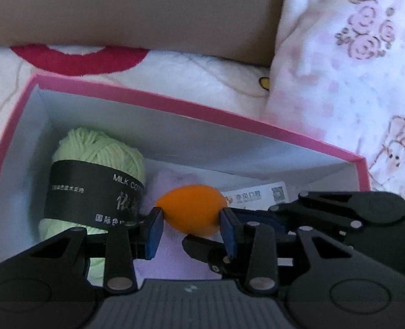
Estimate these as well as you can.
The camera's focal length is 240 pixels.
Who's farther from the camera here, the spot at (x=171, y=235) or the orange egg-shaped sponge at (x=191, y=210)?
the spot at (x=171, y=235)

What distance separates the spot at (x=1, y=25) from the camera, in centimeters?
17 cm

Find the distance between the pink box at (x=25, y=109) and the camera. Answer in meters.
0.12 m

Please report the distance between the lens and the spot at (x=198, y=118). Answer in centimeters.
16 cm

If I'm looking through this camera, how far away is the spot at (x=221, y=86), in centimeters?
29 cm

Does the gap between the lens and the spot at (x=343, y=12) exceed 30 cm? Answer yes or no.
no

